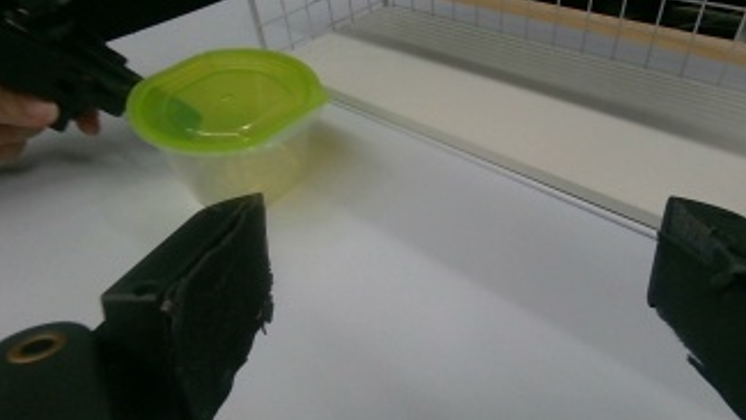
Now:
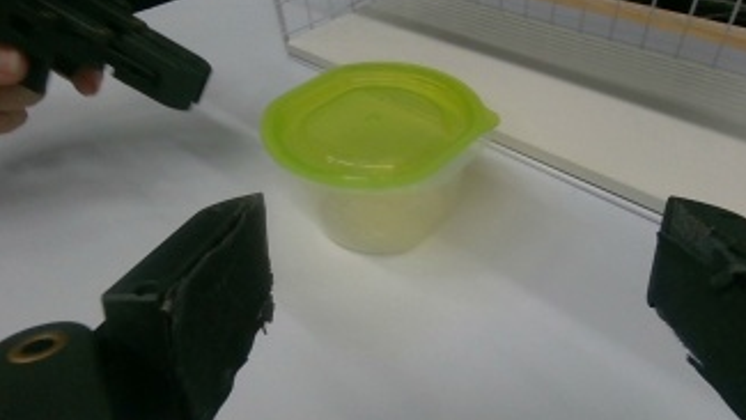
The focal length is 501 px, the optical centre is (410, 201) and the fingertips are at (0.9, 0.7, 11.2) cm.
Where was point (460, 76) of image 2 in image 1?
[435, 91]
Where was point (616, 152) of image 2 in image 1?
[587, 160]
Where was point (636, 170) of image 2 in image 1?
[607, 178]
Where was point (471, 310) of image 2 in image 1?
[451, 313]
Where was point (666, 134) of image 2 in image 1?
[635, 141]
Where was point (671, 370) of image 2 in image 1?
[654, 370]
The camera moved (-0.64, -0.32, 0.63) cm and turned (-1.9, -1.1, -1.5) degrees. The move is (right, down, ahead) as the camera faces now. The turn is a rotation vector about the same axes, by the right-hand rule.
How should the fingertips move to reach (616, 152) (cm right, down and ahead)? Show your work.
In image 1: (587, 160)
Lens distortion: small
With the camera's turn undone = (587, 160) rotated by (1.9, 1.1, 1.5) degrees = (600, 148)
Disparity in x = 600 - 616 = -16 px
Pixels from centre = 600 - 410 = 190 px
Depth = (focal length · move right - pixels from centre · move ahead) / disparity = (501 · (-0.64) - 190 · 0.63) / (-16) = (-320.64 - 119.7) / (-16) = -440.34 / (-16) = 27.5 cm
Right of the camera = (x - centre x) · depth / focal length = (616 - 410) · 27.5 / 501 = 11.3 cm
Down from the camera = (y - centre y) · depth / focal length = (152 - 201) · 27.5 / 501 = -2.7 cm
From the fingertips = (right, down, depth) - fingertips = (11.3, -2.7, 27.5) - (0.9, 0.7, 11.2) = (10.4, -3.4, 16.3) cm
Between the fingers? no
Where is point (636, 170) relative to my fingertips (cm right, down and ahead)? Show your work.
In image 1: (607, 178)
Lens distortion: small
With the camera's turn undone = (607, 178) rotated by (1.9, 1.1, 1.5) degrees = (619, 166)
Disparity in x = 619 - 636 = -17 px
Pixels from centre = 619 - 410 = 209 px
Depth = (focal length · move right - pixels from centre · move ahead) / disparity = (501 · (-0.64) - 209 · 0.63) / (-17) = (-320.64 - 131.67) / (-17) = -452.31 / (-17) = 26.6 cm
Right of the camera = (x - centre x) · depth / focal length = (636 - 410) · 26.6 / 501 = 12.0 cm
Down from the camera = (y - centre y) · depth / focal length = (170 - 201) · 26.6 / 501 = -1.6 cm
From the fingertips = (right, down, depth) - fingertips = (12.0, -1.6, 26.6) - (0.9, 0.7, 11.2) = (11.1, -2.3, 15.4) cm
Between the fingers? no
